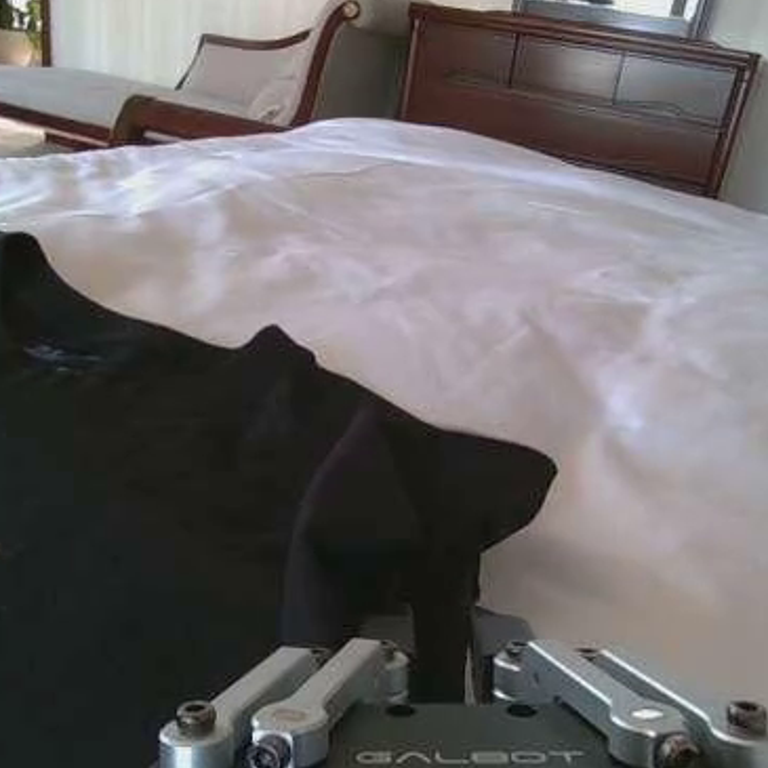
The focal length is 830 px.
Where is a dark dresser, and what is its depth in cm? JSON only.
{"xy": [647, 106], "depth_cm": 259.5}
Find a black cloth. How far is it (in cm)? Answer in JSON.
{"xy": [188, 506], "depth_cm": 31.1}
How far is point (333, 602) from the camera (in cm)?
22.5
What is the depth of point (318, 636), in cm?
21.1
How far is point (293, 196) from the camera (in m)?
0.750
